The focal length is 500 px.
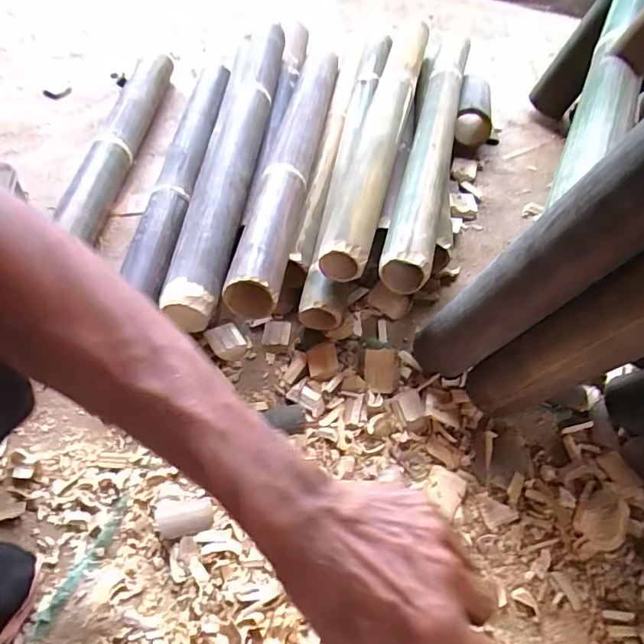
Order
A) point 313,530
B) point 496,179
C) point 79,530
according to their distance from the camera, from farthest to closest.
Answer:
point 496,179 → point 79,530 → point 313,530

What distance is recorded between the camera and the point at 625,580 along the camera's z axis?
47.7 cm

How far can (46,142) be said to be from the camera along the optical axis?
899 mm

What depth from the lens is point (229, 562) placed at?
0.485 metres

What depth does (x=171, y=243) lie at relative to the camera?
2.242 feet

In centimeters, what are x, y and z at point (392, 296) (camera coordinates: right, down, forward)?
(9.5, -3.4, 67.3)

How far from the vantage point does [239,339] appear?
2.109 ft

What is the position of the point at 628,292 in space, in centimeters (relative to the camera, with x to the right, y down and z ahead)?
(23.2, -2.2, 38.1)

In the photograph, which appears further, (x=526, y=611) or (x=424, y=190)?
(x=424, y=190)

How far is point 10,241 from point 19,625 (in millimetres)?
408

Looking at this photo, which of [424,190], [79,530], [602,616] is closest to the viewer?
[602,616]

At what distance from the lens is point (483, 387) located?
563mm

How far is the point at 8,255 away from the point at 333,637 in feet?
0.834

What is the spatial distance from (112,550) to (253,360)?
0.253m

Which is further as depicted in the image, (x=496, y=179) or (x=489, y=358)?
(x=496, y=179)

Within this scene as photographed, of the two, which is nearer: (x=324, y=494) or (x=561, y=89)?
(x=324, y=494)

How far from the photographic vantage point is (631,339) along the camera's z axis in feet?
1.303

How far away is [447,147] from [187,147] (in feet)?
1.342

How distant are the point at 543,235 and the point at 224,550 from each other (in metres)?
0.411

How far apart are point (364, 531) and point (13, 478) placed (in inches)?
17.83

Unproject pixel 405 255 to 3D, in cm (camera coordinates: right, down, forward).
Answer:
(9.2, -7.3, 55.5)

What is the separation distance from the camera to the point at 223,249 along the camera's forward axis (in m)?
0.618

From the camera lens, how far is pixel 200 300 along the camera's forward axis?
1.827 ft
